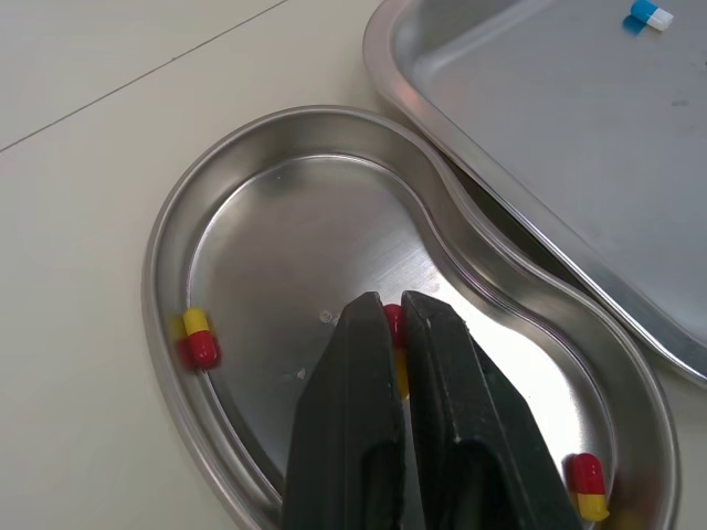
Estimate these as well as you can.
Question: Where along the depth axis is the spot at (203,373), counting from the camera? No need to be exact. Write numbers in words.
Answer: Fourteen centimetres.

Question: I'd like to know the distance between the spot at (529,107) and the spot at (203,373). No need to be exact. Write numbers in words.
Answer: Eighteen centimetres.

Question: What distance separates the spot at (104,395) from the spot at (550,241)? No need to be exact. Write numbers in words.
Answer: Fifteen centimetres.

Question: Which is the far one, the spot at (275,73) or the spot at (104,395)?
Answer: The spot at (275,73).

